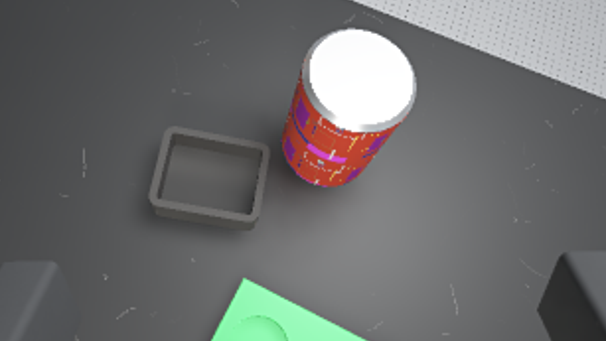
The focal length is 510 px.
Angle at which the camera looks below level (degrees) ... 67 deg
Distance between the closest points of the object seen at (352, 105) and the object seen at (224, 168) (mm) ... 15 mm
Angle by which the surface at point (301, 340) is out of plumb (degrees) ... 90 deg
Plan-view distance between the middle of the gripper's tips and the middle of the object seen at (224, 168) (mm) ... 119 mm
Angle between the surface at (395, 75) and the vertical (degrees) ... 90 deg
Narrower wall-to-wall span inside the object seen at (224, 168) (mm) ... 52 mm
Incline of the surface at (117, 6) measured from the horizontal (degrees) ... 0 deg
